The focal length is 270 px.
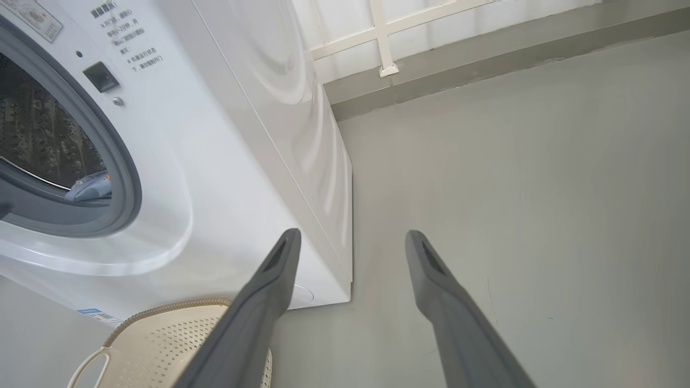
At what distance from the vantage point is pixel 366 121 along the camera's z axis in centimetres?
94.9

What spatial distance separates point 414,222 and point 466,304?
0.504 metres

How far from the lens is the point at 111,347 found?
0.425m

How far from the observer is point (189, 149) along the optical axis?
251mm

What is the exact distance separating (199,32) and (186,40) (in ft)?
0.063

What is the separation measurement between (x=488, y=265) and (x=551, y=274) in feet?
0.289

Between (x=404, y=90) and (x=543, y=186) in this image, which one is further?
(x=404, y=90)

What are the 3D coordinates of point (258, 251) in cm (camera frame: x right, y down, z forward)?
(-11.8, 7.7, 36.1)

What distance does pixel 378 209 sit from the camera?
2.042 ft

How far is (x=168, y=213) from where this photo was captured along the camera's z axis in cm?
33.4

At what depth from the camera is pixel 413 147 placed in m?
0.756

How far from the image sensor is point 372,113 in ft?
3.207

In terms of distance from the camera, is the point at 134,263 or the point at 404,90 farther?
the point at 404,90

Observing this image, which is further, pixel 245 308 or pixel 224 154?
pixel 224 154

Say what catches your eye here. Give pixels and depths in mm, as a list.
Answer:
- basket [178, 329]: 472 mm

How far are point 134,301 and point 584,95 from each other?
1129 millimetres

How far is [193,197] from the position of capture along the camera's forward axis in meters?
0.293

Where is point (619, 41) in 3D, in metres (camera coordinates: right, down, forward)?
(0.849, -0.479, 0.784)
